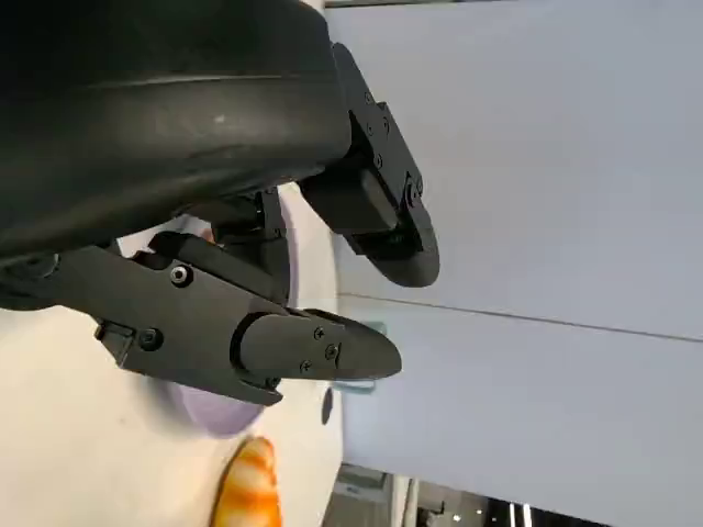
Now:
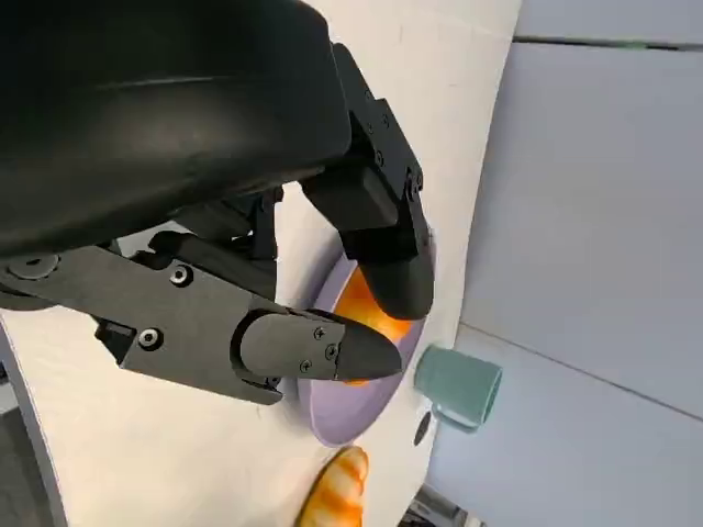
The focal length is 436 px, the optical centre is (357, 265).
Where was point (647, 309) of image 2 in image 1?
[495, 238]
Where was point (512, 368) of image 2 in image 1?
[395, 322]
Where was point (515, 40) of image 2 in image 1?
[329, 5]
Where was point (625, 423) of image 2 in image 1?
[500, 344]
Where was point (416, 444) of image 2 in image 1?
[325, 422]
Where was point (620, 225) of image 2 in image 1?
[457, 167]
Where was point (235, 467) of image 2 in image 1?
[112, 489]
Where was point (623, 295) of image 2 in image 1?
[473, 231]
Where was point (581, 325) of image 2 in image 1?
[446, 267]
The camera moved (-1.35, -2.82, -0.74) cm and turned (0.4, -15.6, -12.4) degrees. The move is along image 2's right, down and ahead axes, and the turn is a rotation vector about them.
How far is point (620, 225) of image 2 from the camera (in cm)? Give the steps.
In image 1: (457, 167)
Lens distortion: small
With the camera's turn undone = (457, 167) rotated by (-0.4, 15.6, 12.4) degrees = (614, 199)
Parallax in y = 199 - 225 = -26 px
Pixels from centre = 199 - 265 = -66 px
Depth = (focal length * move down - pixels from centre * move ahead) / parallax = (436 * (-2.82) - (-66) * (-0.74)) / (-26) = (-1229.52 - 48.84) / (-26) = -1278.36 / (-26) = 49.2 cm
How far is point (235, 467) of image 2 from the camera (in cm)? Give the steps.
In image 1: (112, 489)
Lens distortion: small
With the camera's turn undone = (112, 489) rotated by (-0.4, 15.6, 12.4) degrees = (213, 427)
Parallax in y = 427 - 467 = -40 px
Pixels from centre = 427 - 265 = 162 px
Depth = (focal length * move down - pixels from centre * move ahead) / parallax = (436 * (-2.82) - 162 * (-0.74)) / (-40) = (-1229.52 - (-119.88)) / (-40) = -1109.64 / (-40) = 27.7 cm
